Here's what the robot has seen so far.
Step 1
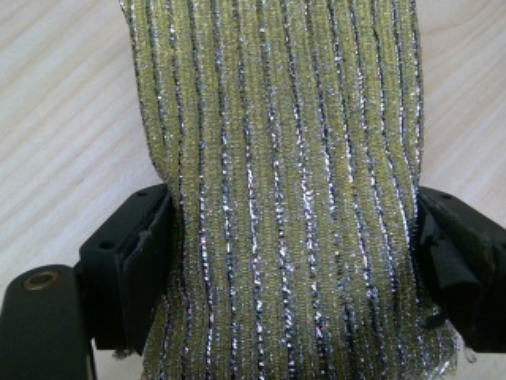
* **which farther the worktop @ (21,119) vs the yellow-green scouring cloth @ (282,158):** The worktop.
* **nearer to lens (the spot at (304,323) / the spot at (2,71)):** The spot at (304,323).
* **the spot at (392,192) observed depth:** 0.086 m.
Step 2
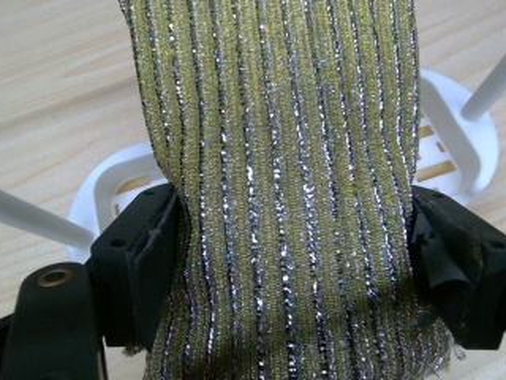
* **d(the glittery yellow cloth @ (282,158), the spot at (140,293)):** 0.041 m.
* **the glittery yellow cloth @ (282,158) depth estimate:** 0.079 m.
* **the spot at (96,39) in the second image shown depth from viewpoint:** 0.194 m.
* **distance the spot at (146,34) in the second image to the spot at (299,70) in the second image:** 0.037 m.
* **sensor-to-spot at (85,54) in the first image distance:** 0.140 m.
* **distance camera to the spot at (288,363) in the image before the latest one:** 0.076 m.
